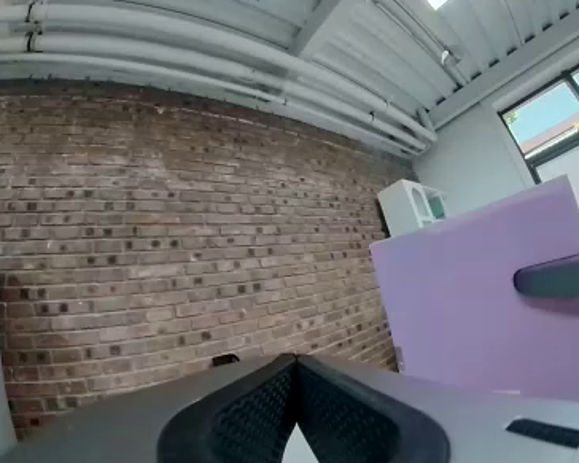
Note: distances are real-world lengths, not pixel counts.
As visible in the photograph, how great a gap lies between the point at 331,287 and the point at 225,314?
66.1 centimetres

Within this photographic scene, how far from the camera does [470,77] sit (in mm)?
2021

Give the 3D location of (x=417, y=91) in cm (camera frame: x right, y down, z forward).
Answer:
(137.3, -153.3, 219.1)

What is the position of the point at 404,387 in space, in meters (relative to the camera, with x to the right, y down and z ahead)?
(0.042, 0.057, 0.073)

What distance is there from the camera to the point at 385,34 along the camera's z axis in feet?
4.997

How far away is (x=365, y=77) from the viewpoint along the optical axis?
1925 mm

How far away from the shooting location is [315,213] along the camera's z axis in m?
1.554

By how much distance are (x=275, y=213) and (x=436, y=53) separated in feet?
7.055

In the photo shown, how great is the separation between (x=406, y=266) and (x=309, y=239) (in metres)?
1.174

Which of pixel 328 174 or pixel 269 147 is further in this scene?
pixel 328 174

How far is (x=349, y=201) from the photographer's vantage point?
1.794 meters

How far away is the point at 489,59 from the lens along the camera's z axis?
1.776 meters

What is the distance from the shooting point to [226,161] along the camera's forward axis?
4.373ft

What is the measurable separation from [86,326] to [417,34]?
2834 mm

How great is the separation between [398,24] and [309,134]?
116.8cm

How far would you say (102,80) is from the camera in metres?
1.069

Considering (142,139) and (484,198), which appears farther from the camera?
(484,198)

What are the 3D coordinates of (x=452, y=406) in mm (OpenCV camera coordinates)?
(50, 55, 55)

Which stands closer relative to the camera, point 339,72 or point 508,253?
point 508,253

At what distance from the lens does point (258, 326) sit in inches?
42.72

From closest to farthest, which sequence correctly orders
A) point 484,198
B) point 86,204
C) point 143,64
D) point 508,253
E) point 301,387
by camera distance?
point 301,387 < point 508,253 < point 86,204 < point 143,64 < point 484,198

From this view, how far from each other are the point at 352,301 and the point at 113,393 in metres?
1.315

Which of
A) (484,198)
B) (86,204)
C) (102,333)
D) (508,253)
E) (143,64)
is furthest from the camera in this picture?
(484,198)
